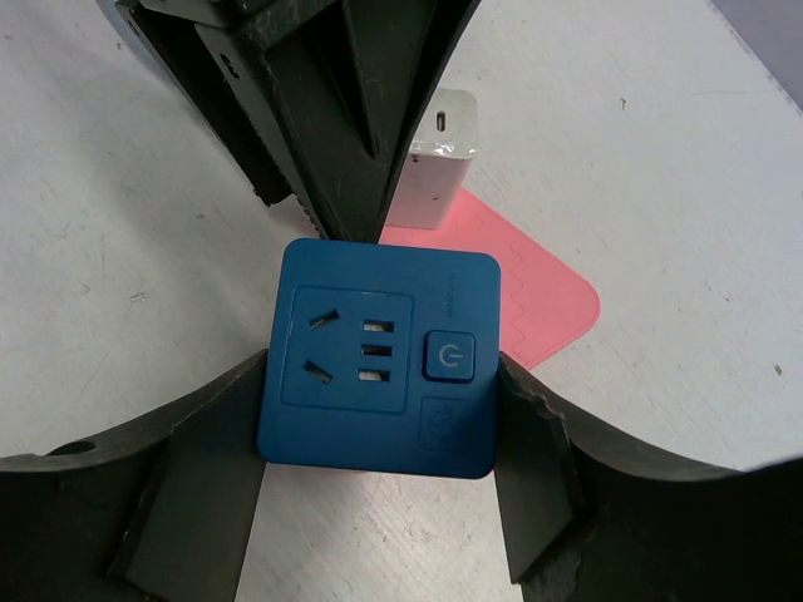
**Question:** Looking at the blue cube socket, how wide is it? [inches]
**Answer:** 2.2 inches.

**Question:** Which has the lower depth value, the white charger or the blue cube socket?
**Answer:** The blue cube socket.

